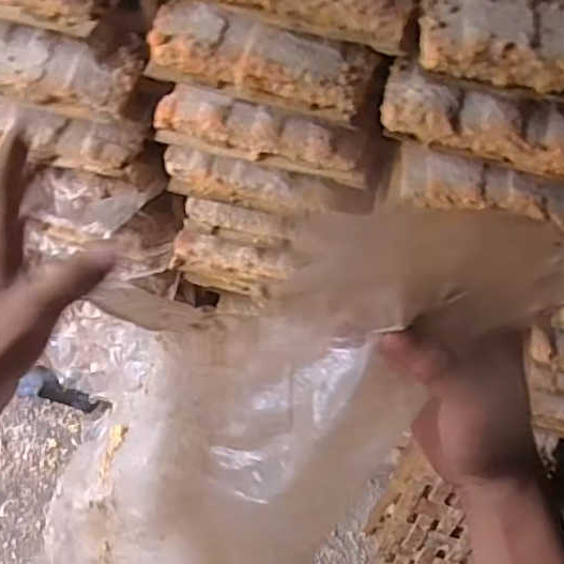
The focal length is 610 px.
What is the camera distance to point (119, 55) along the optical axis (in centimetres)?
78.3

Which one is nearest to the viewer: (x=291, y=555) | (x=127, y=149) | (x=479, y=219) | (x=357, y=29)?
(x=479, y=219)

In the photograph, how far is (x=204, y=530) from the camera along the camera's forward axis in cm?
36.7

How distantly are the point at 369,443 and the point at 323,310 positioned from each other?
80mm

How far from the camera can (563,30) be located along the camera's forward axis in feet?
1.936

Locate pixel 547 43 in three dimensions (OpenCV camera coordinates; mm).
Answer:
(221, -189, 578)

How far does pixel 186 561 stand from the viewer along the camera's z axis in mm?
388

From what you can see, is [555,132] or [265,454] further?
[555,132]

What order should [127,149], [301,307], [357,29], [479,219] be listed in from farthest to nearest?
[127,149] > [357,29] > [301,307] > [479,219]

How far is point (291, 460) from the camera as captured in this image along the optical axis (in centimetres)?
32.4

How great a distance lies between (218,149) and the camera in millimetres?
744

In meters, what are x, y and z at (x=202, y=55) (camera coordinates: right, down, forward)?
(-0.079, -0.208, 0.648)

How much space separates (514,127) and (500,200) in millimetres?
80

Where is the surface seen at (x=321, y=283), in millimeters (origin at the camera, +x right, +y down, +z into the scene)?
(18, 4, 288)

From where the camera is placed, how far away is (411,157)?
28.69 inches

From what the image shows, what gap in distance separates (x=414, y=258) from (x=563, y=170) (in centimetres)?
44.2

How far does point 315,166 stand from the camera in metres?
0.729

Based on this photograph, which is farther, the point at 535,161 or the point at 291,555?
the point at 535,161

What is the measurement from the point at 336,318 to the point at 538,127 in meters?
0.435

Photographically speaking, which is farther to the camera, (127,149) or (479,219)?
(127,149)

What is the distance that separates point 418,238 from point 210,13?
0.506 m

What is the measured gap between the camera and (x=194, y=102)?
0.736m

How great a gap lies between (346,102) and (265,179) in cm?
16.2
